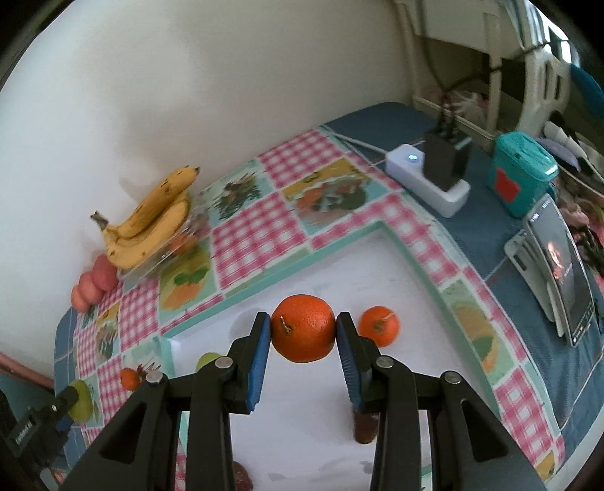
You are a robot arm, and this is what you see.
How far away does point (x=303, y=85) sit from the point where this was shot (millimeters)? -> about 336 mm
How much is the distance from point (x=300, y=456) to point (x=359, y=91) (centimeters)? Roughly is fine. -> about 58 cm
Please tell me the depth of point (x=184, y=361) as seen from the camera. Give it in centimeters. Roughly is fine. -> about 24 cm
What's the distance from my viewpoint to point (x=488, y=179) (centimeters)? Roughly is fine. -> about 22 cm
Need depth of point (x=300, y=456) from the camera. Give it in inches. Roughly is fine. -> about 6 in
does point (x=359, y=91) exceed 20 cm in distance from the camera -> yes
